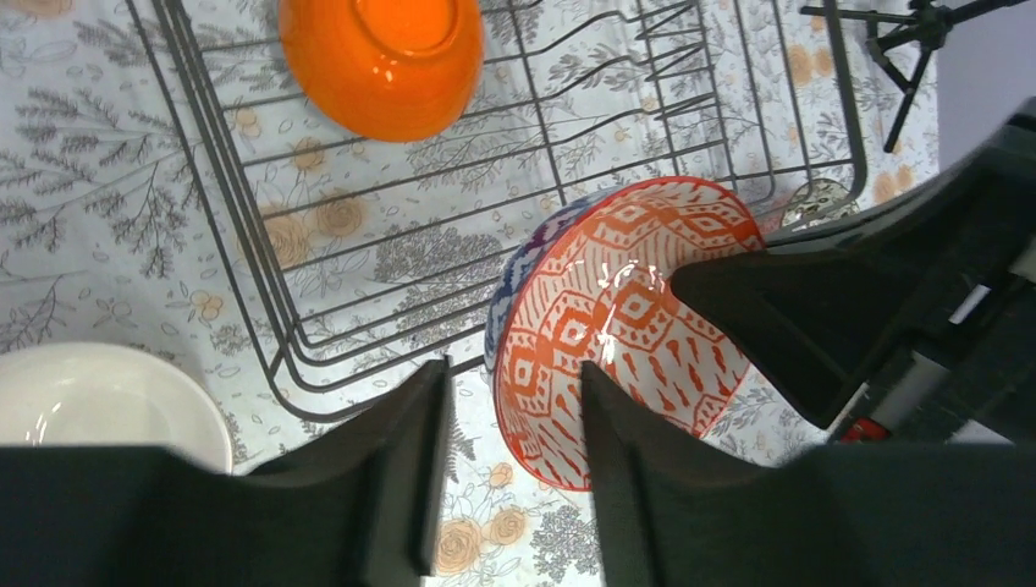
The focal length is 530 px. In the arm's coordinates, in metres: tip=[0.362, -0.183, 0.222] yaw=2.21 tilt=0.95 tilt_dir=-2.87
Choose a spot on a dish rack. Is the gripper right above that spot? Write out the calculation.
Dish rack: pixel (364, 300)
Spot straight below the gripper: (370, 326)
Error right in the picture ≈ -0.005 m
Error up in the picture ≈ 0.016 m
Picture right, in the arm's axes = (cos(yaw), sin(yaw)) = (cos(2.21), sin(2.21)) = (-0.597, 0.803)
Picture up, in the arm's axes = (-sin(yaw), cos(yaw)) = (-0.803, -0.597)
Move = error right · picture right + error up · picture up = -0.005 · (-0.597, 0.803) + 0.016 · (-0.803, -0.597) = (-0.010, -0.014) m
New position = tip + move = (0.362, -0.183) + (-0.010, -0.014) = (0.352, -0.197) m
Distance to move = √((-0.010)² + (-0.014)²) = 0.017 m
Lined up (within 0.02 m)? 0.017 < 0.02, so yes
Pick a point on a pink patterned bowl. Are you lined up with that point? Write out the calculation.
Pink patterned bowl: pixel (599, 312)
Spot straight below the gripper: (370, 326)
Error right in the picture ≈ 0.060 m
Error up in the picture ≈ 0.012 m
Picture right, in the arm's axes = (cos(yaw), sin(yaw)) = (cos(2.21), sin(2.21)) = (-0.597, 0.803)
Picture up, in the arm's axes = (-sin(yaw), cos(yaw)) = (-0.803, -0.597)
Move = error right · picture right + error up · picture up = 0.060 · (-0.597, 0.803) + 0.012 · (-0.803, -0.597) = (-0.045, 0.041) m
New position = tip + move = (0.362, -0.183) + (-0.045, 0.041) = (0.317, -0.142) m
Distance to move = √((-0.045)² + 0.041²) = 0.061 m
Lined up (within 0.02 m)? 0.061 ≥ 0.02, so no
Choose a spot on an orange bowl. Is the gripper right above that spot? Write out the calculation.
Orange bowl: pixel (383, 55)
Spot straight below the gripper: (370, 326)
Error right in the picture ≈ -0.009 m (measured in the arm's xy plane; from this camera angle, the point appears right of the landing spot)
Error up in the picture ≈ 0.140 m
Picture right, in the arm's axes = (cos(yaw), sin(yaw)) = (cos(2.21), sin(2.21)) = (-0.597, 0.803)
Picture up, in the arm's axes = (-sin(yaw), cos(yaw)) = (-0.803, -0.597)
Move = error right · picture right + error up · picture up = -0.009 · (-0.597, 0.803) + 0.140 · (-0.803, -0.597) = (-0.107, -0.091) m
New position = tip + move = (0.362, -0.183) + (-0.107, -0.091) = (0.255, -0.274) m
Distance to move = √((-0.107)² + (-0.091)²) = 0.140 m
Lined up (within 0.02 m)? 0.140 ≥ 0.02, so no
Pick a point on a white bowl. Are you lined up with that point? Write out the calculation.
White bowl: pixel (92, 394)
Spot straight below the gripper: (370, 326)
Error right in the picture ≈ -0.142 m
Error up in the picture ≈ -0.032 m
Picture right, in the arm's axes = (cos(yaw), sin(yaw)) = (cos(2.21), sin(2.21)) = (-0.597, 0.803)
Picture up, in the arm's axes = (-sin(yaw), cos(yaw)) = (-0.803, -0.597)
Move = error right · picture right + error up · picture up = -0.142 · (-0.597, 0.803) + (-0.032) · (-0.803, -0.597) = (0.110, -0.095) m
New position = tip + move = (0.362, -0.183) + (0.110, -0.095) = (0.472, -0.278) m
Distance to move = √(0.110² + (-0.095)²) = 0.145 m
Lined up (within 0.02 m)? 0.145 ≥ 0.02, so no
